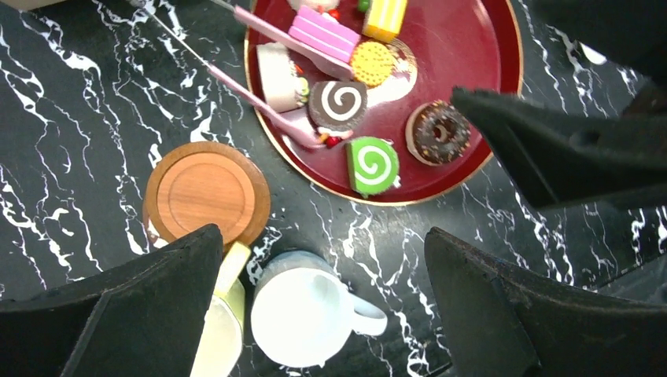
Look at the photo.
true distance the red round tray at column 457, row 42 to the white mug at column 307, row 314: 33.7 centimeters
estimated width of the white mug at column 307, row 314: 9.3 centimeters
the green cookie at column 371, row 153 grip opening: 5.1 centimeters
